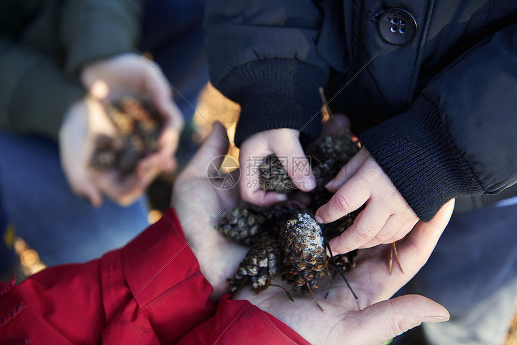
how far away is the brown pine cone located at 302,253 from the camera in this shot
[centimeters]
27.6cm.

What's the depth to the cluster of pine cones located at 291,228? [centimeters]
28.3cm.

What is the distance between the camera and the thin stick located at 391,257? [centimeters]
30.4cm.

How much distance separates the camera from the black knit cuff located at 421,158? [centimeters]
27.2cm.

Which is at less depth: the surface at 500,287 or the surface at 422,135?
The surface at 422,135.

